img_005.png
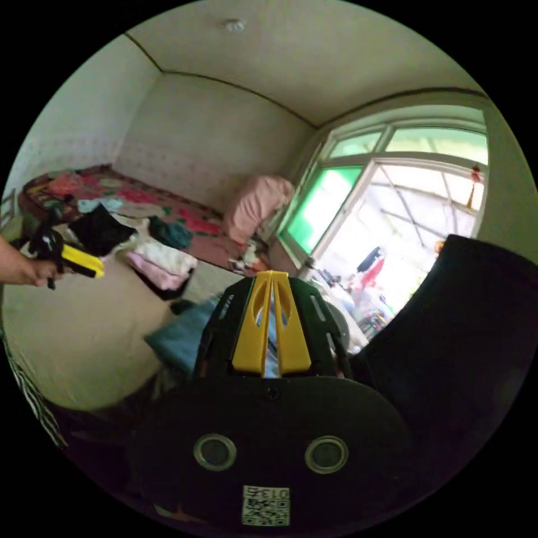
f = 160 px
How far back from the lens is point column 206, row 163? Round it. The camera is 2.24 m from point column 206, row 163.
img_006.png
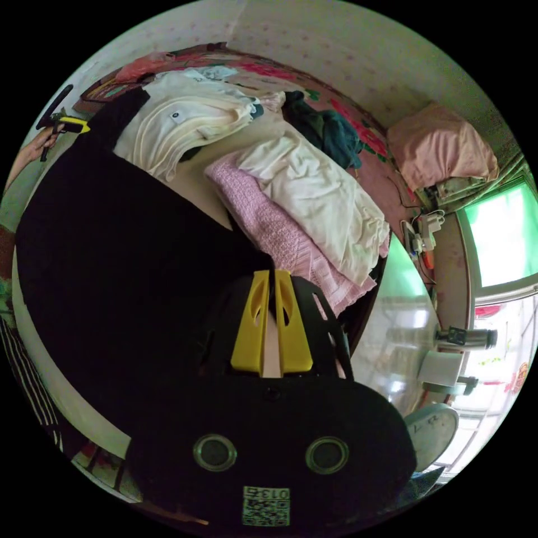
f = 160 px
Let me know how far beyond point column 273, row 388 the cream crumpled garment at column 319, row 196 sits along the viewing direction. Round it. About 0.19 m further away.
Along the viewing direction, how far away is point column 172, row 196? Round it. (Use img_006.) 0.22 m or so.
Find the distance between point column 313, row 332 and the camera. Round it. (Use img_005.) 0.07 m or so.
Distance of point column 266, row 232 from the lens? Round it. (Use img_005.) Maybe 2.03 m.
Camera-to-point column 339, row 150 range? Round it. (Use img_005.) About 1.77 m from the camera.
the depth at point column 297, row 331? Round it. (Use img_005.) 0.07 m or so.
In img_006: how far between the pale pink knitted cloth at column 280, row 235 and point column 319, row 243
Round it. About 0.06 m, straight-line.
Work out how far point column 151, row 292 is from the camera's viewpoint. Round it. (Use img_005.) Looks like 0.65 m.
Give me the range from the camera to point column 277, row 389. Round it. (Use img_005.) Estimated at 0.05 m.
